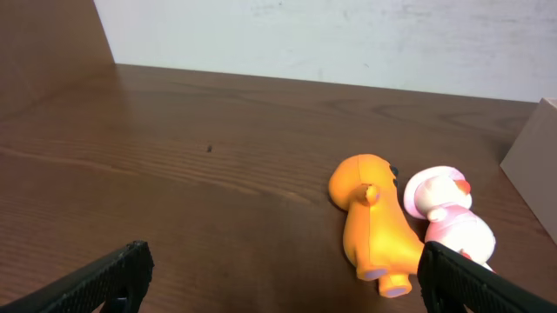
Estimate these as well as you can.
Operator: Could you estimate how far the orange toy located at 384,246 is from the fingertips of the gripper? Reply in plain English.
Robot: It's 0.156 m.
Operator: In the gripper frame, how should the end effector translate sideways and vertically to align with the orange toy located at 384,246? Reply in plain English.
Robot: You'd move 0.082 m right and 0.089 m down.
